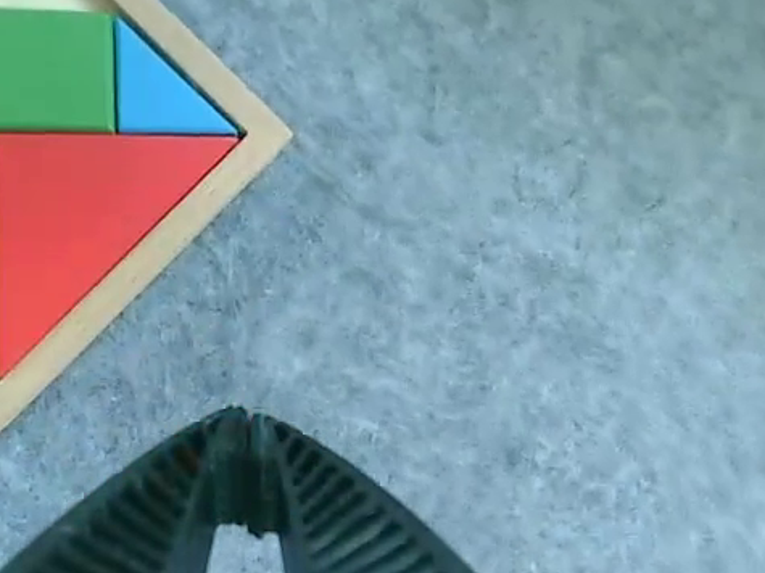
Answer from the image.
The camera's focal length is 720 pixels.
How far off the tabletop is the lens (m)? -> 0.215
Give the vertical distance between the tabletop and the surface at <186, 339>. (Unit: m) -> 0.000
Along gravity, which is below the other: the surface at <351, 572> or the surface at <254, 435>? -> surface at <254, 435>
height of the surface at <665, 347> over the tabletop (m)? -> 0.000
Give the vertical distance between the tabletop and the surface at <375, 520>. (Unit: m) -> 0.118
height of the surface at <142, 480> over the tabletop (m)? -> 0.106
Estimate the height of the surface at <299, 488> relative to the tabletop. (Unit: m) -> 0.109
